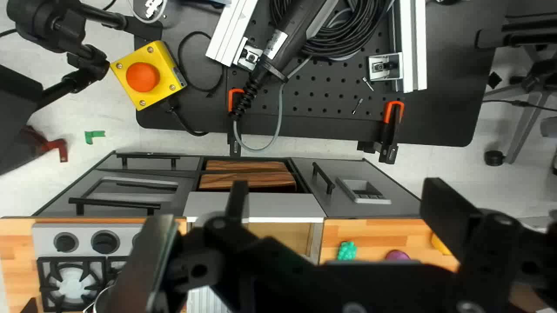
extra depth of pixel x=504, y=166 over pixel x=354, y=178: 0.445m
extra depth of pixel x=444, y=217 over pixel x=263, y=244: 0.046m
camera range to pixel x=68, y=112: 1.185m
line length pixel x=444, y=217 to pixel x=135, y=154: 1.152m
